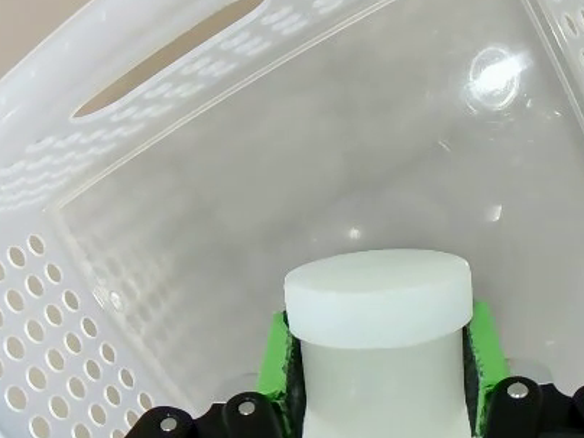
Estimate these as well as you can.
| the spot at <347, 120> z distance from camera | 163 mm |
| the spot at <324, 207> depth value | 172 mm |
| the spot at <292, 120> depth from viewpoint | 165 mm |
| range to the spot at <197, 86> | 153 mm |
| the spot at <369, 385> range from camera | 126 mm |
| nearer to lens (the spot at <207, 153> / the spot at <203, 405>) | the spot at <207, 153> |
